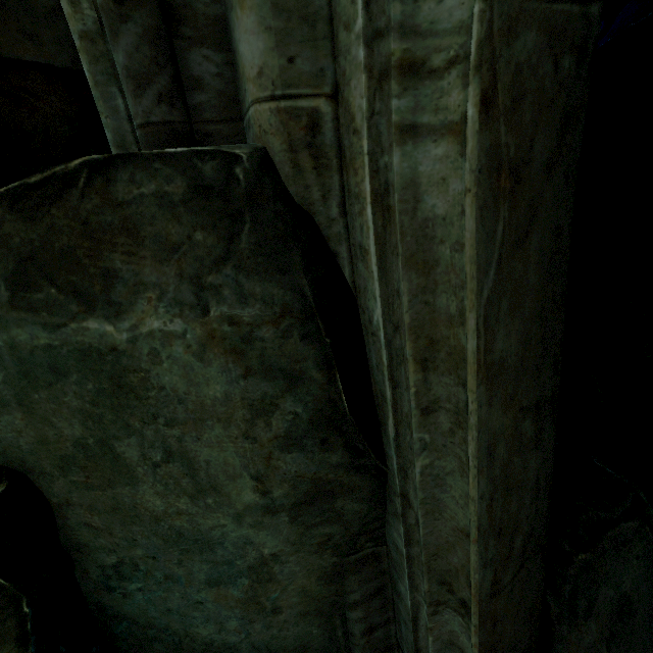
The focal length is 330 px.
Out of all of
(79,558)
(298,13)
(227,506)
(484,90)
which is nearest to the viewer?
(484,90)

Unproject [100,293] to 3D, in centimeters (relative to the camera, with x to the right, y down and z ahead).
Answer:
(-56, -8, 81)

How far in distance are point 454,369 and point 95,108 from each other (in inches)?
65.5

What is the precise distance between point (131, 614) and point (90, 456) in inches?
29.8

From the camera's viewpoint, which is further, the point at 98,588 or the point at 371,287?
the point at 98,588

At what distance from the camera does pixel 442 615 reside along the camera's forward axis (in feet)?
3.95

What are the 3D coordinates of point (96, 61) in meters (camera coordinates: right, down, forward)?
(-0.73, -0.84, 1.03)

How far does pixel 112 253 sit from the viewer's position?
80 cm

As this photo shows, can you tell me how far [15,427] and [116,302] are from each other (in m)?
0.48

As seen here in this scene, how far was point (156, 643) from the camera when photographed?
4.23 feet

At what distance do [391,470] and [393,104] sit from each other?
1.02 m

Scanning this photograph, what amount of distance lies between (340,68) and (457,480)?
116 cm

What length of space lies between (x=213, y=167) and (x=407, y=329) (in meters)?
0.64

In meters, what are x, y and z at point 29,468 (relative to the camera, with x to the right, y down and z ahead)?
(-0.87, 0.41, 0.95)

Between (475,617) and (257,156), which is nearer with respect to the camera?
(257,156)

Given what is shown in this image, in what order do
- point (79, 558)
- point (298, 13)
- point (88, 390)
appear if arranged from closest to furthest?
point (298, 13) < point (88, 390) < point (79, 558)

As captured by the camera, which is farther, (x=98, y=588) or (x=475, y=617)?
(x=98, y=588)

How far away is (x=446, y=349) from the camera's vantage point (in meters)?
0.87

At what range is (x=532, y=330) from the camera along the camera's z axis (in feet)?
2.70

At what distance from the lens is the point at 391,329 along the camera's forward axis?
0.89 metres

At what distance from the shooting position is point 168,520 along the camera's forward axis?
1.02 metres

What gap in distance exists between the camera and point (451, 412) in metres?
0.92

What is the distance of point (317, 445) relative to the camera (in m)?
0.98
